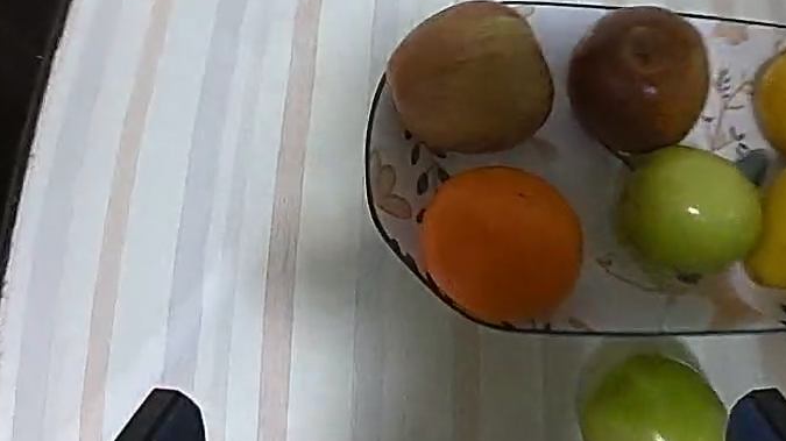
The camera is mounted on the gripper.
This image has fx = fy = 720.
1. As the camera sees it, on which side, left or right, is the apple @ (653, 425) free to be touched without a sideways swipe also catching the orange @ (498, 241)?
right
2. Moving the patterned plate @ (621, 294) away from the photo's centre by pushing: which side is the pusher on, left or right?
left
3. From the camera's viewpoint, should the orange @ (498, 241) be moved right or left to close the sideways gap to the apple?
right
